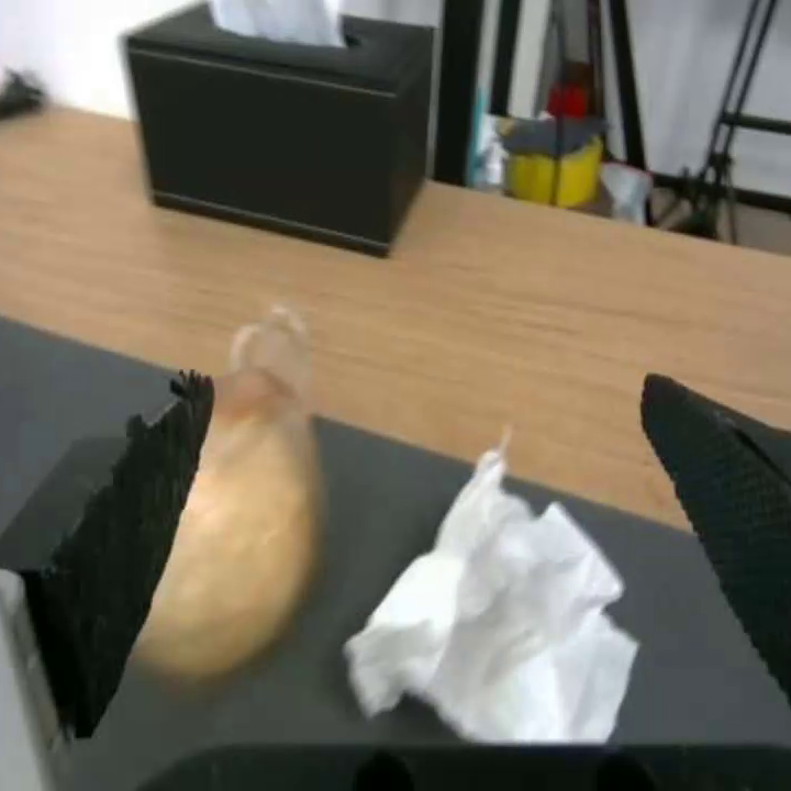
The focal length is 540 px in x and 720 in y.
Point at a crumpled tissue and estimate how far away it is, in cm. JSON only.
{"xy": [500, 626], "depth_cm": 17.9}
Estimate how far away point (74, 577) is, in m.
0.076
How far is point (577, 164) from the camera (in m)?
0.697
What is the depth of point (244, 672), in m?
0.209
